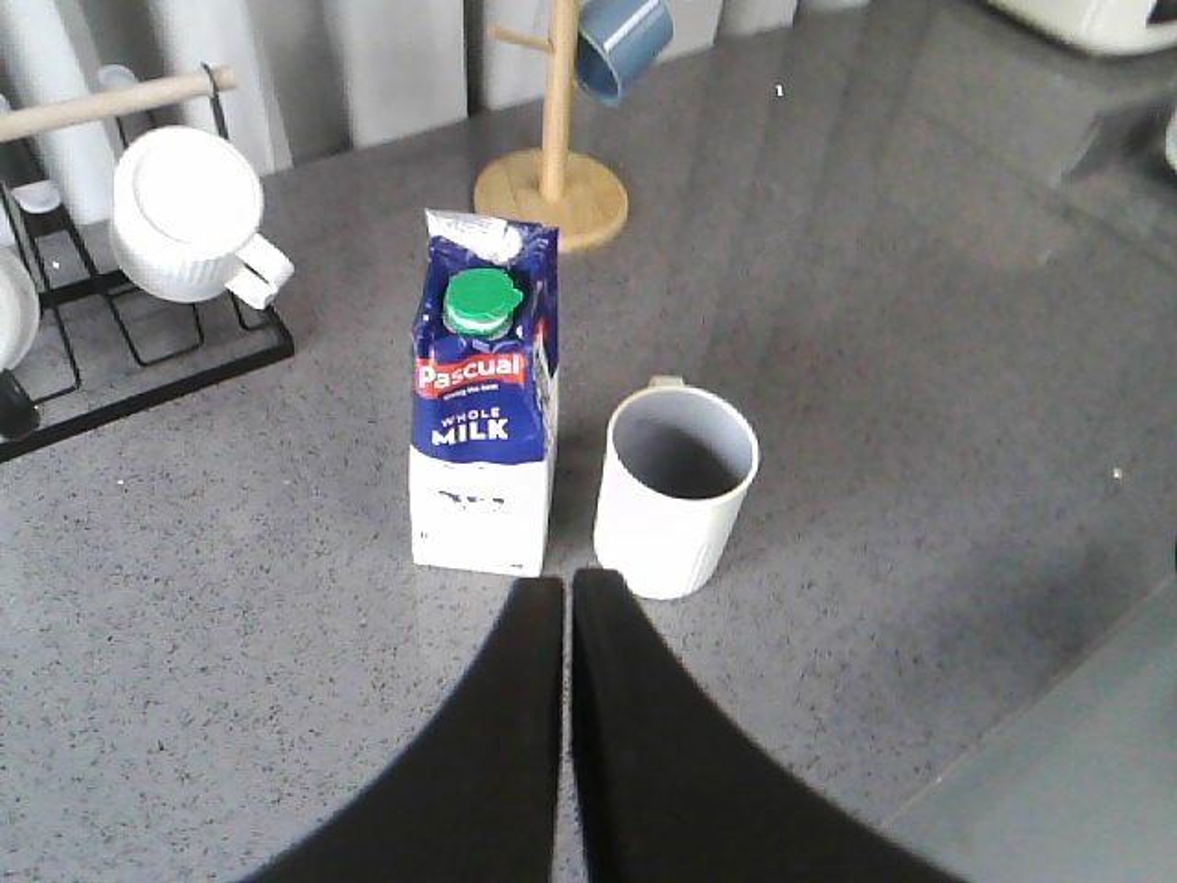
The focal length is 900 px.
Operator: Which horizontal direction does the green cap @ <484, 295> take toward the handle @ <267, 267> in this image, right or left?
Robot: left
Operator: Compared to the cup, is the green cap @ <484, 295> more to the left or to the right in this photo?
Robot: left
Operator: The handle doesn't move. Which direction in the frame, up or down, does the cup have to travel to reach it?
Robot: up
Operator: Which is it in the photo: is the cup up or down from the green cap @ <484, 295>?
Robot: down
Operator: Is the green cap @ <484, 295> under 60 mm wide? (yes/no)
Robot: yes
